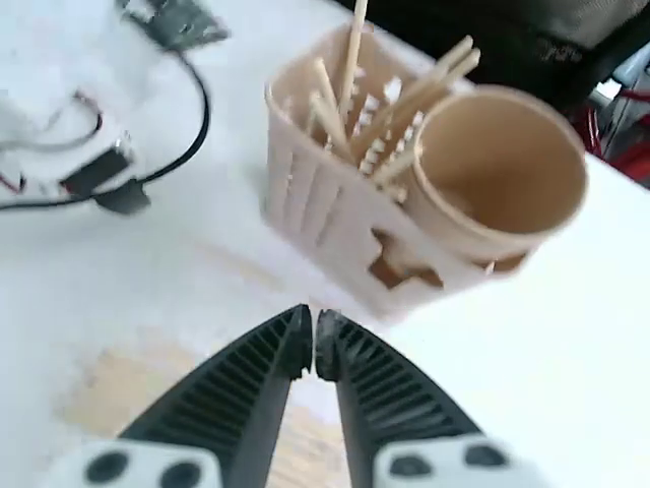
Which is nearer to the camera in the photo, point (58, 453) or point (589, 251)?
point (58, 453)

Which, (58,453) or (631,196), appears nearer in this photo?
(58,453)

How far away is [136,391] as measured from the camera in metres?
0.317

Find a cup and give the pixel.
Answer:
(498, 172)

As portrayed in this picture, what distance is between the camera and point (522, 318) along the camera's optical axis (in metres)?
0.375

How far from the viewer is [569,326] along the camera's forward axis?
380 millimetres

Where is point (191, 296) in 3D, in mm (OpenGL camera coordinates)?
(-94, -43, -340)

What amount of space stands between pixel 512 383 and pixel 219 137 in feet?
1.000

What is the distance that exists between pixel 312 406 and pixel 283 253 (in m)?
0.114

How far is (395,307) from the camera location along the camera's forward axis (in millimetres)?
340

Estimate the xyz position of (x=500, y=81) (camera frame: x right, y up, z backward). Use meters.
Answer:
(0.259, 0.224, -0.665)

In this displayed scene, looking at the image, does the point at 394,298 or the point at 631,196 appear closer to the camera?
the point at 394,298

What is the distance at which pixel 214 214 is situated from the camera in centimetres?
36.0

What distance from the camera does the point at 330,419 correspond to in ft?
1.096

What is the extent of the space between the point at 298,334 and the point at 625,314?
0.379m

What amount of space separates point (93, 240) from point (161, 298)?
0.066 metres

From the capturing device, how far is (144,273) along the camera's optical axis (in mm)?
339

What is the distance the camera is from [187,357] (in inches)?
12.91
